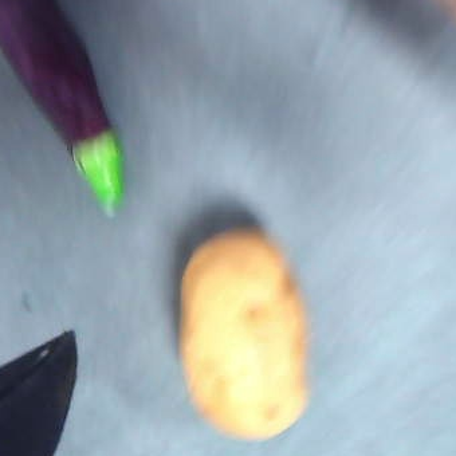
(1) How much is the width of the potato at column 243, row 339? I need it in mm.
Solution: Something like 54 millimeters.
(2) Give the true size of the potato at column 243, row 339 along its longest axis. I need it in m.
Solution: It's 0.089 meters long.
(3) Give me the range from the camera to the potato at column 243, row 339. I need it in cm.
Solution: It's roughly 24.7 centimeters from the lens.
